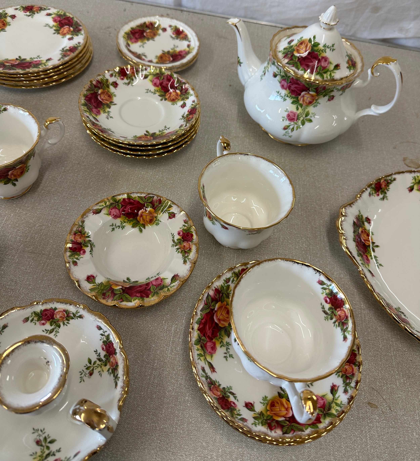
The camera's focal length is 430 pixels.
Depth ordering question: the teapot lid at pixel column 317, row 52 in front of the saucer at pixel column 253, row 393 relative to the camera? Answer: No
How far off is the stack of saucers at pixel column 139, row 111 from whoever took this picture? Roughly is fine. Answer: 51 cm
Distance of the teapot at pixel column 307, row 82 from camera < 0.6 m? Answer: Yes
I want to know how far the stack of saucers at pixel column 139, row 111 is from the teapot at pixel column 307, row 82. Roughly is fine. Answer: 20 cm
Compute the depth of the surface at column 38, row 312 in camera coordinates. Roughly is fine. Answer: 35 cm
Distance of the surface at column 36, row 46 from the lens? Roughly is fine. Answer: 54 cm
